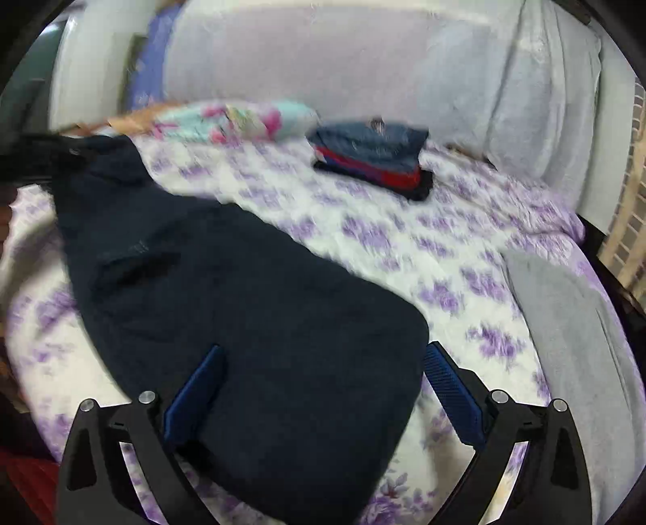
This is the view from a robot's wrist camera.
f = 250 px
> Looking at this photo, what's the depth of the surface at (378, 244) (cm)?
27.0cm
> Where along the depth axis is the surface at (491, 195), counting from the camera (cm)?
54.4cm
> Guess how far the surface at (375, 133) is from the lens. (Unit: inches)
17.5in
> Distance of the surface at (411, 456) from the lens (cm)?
9.9cm
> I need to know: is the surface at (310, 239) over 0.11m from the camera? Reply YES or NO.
YES
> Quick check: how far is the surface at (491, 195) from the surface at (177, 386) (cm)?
74.2cm
